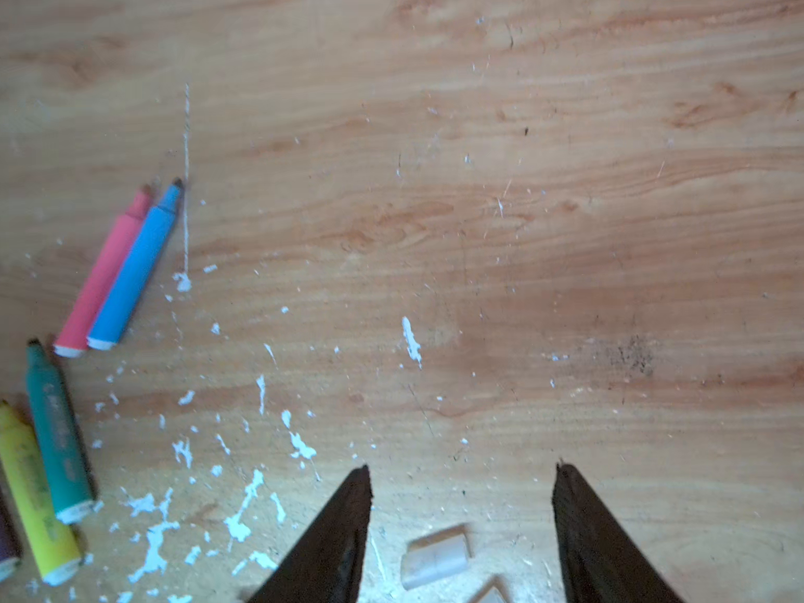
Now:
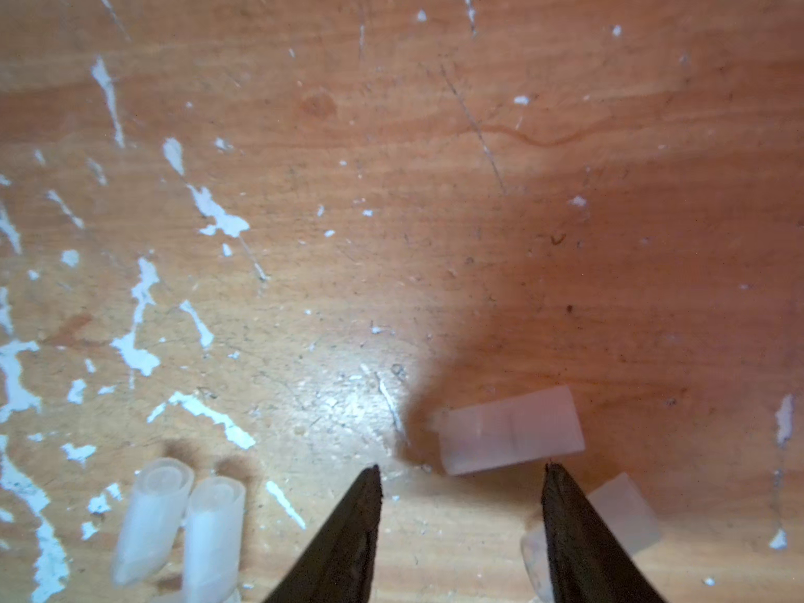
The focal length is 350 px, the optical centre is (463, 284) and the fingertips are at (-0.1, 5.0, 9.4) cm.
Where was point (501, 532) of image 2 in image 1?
out of view
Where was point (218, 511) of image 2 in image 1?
out of view
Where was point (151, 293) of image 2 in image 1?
[256, 489]
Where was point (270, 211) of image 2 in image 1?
[327, 445]
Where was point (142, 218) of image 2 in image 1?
[262, 448]
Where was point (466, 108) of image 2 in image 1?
[418, 400]
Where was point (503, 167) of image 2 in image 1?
[433, 425]
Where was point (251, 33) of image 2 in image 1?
[332, 368]
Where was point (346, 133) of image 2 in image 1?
[367, 410]
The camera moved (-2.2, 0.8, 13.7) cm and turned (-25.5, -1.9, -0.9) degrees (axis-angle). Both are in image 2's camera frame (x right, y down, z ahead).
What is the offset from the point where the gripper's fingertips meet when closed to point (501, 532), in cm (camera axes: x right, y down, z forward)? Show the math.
Match in image 1: out of view, so can't triangulate
Depth ~ 10.7 cm
Right of the camera ~ 1.2 cm
Down from the camera ~ 7.1 cm
From the fingertips = (right, down, depth) - fingertips = (1.2, 7.1, 10.7) - (-0.1, 5.0, 9.4) = (1.3, 2.1, 1.3) cm
Would closing now pinch that exact spot? no
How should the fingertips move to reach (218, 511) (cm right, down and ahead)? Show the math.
Match in image 1: out of view, so can't triangulate
Depth ~ 10.8 cm
Right of the camera ~ -7.6 cm
Down from the camera ~ 6.6 cm
From the fingertips = (right, down, depth) - fingertips = (-7.6, 6.6, 10.8) - (-0.1, 5.0, 9.4) = (-7.5, 1.6, 1.4) cm
Would closing now pinch that exact spot? no
